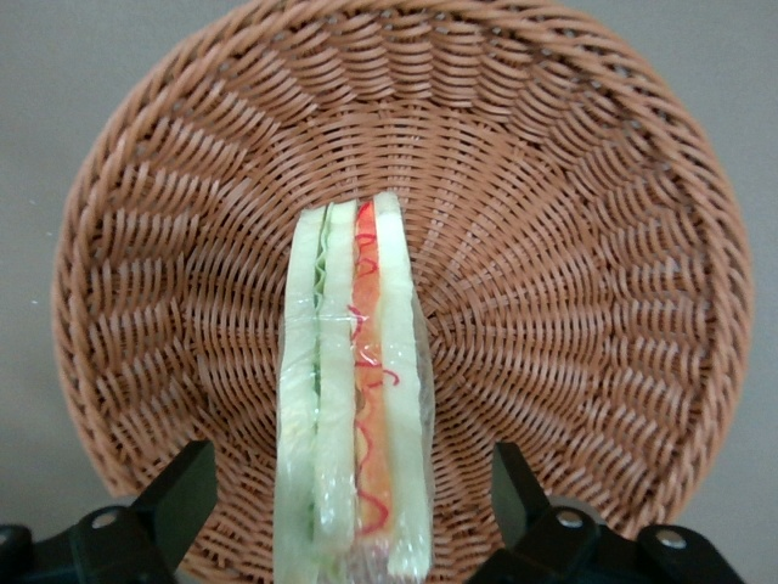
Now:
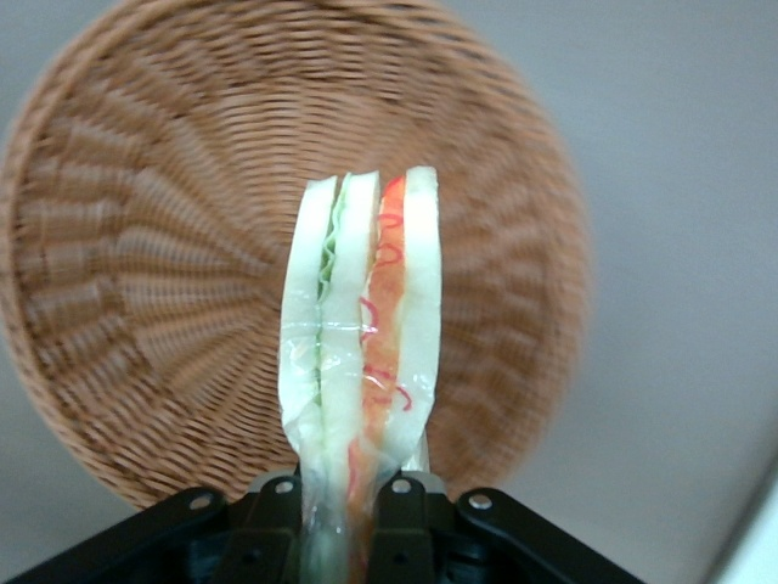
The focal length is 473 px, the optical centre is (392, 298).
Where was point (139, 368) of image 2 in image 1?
[196, 402]
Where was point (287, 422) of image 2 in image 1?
moved
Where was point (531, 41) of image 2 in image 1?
[678, 96]
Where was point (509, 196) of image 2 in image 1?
[653, 266]
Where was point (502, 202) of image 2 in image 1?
[641, 271]
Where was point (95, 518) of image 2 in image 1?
hidden
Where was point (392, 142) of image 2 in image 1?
[519, 188]
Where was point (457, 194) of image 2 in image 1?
[582, 252]
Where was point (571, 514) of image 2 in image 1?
out of view
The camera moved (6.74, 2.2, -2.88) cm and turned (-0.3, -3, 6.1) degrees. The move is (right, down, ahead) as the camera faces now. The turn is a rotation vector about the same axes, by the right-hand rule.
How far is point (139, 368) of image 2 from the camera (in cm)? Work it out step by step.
In image 1: (196, 402)
Lens distortion: small
Without the rotation = (196, 402) rotated by (0.3, 3, -6.1) degrees = (236, 416)
Disparity in x = 236 - 139 = 97 px
Pixels from centre = 236 - 392 = -156 px
Depth = (focal length * move right - pixels from centre * move ahead) / disparity = (473 * 6.74 - (-156) * (-2.88)) / 97 = (3188.02 - 449.28) / 97 = 2738.74 / 97 = 28.2 cm
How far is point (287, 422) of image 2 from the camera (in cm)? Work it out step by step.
In image 1: it moved, so can't triangulate
Estimated depth ~ 12.7 cm
